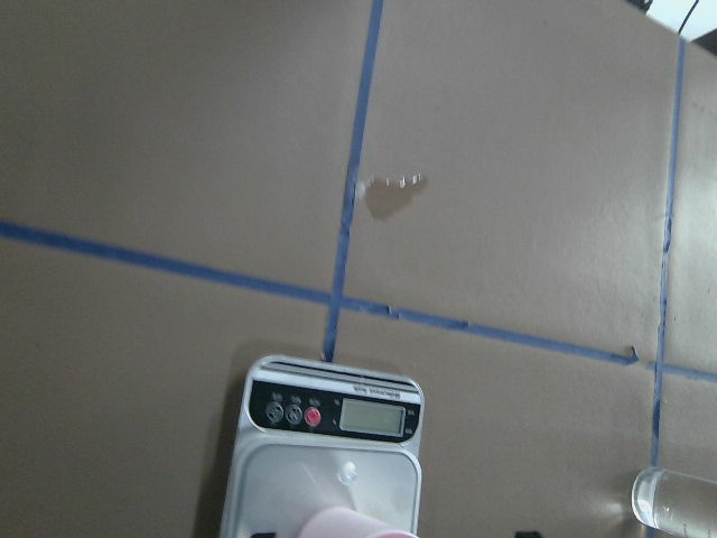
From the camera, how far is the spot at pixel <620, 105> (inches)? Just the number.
23.0
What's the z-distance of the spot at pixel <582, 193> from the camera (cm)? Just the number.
54.9
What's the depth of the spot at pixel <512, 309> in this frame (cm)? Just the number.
49.8
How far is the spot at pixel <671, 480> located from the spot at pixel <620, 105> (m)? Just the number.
0.402
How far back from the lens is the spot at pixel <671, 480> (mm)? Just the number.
523
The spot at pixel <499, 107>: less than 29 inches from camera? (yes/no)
Yes
